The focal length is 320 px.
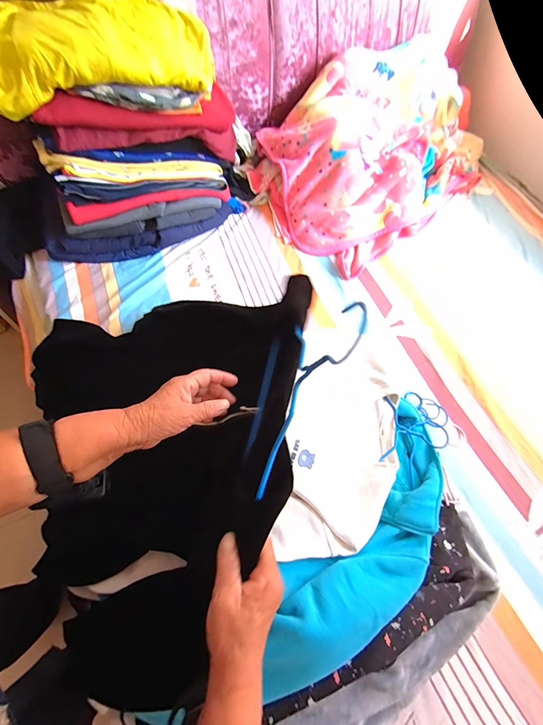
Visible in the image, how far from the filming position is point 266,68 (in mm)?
1026

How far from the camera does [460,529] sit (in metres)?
0.579

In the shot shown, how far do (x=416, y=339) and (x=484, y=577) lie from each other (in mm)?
565

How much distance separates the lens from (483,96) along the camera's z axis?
1.301 meters

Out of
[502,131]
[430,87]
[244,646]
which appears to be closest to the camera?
[244,646]

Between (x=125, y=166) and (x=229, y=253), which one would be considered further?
(x=229, y=253)

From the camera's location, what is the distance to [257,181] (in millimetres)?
1087

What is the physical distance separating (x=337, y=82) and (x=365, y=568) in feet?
4.386

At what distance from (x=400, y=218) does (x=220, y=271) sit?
60.1 centimetres

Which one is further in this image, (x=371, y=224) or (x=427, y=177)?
(x=427, y=177)

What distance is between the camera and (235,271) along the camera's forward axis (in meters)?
0.978

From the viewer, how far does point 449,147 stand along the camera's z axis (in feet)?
4.075

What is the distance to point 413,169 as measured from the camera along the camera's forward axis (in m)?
1.063

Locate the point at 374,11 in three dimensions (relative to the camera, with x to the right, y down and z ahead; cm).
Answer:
(33.5, -113.5, 105.1)

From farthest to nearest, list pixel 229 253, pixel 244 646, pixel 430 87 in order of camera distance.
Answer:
pixel 430 87 → pixel 229 253 → pixel 244 646

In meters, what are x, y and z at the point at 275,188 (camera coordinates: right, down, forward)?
(0.014, -0.578, 1.082)

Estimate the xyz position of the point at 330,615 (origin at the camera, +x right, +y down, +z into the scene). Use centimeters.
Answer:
(8.0, 34.1, 43.8)

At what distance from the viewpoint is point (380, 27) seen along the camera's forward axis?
1.083 metres

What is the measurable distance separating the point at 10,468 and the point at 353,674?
0.538m

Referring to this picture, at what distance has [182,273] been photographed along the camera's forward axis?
0.932 m

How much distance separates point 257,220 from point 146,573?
3.271 feet

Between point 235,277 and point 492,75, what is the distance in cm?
132.8

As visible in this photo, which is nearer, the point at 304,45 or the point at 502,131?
the point at 304,45
